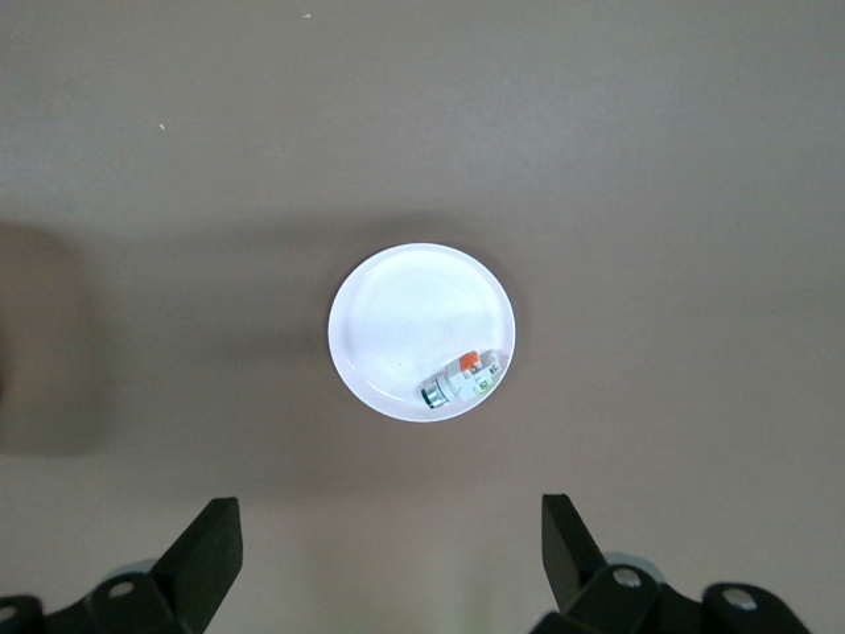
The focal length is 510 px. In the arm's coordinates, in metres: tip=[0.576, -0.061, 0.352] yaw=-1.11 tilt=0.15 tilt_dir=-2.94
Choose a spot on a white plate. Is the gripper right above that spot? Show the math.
White plate: pixel (420, 304)
Where the gripper would land: (424, 287)
Error right in the image ≈ -0.004 m
Error up in the image ≈ -0.018 m
Image right, in the arm's axes = (cos(yaw), sin(yaw)) = (cos(-1.11), sin(-1.11)) = (0.445, -0.896)
Image up, in the arm's axes = (-sin(yaw), cos(yaw)) = (0.896, 0.445)
Move = error right × image right + error up × image up = -0.004 × (0.445, -0.896) + (-0.018) × (0.896, 0.445) = (-0.018, -0.004) m
New position = tip + move = (0.576, -0.061) + (-0.018, -0.004) = (0.558, -0.065) m
Distance to move = √((-0.018)² + (-0.004)²) = 0.018 m
Lined up (within 0.02 m)? 0.018 < 0.02, so yes
